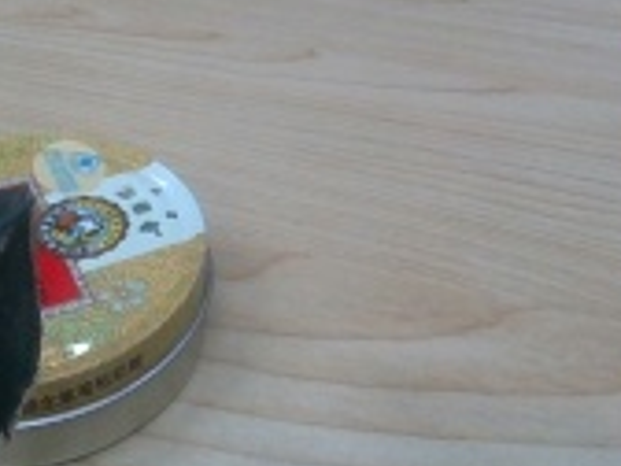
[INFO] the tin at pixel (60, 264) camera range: 14.3 cm
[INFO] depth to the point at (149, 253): 14.7 cm
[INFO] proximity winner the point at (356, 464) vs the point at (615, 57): The point at (356, 464)
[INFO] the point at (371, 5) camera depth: 28.8 cm
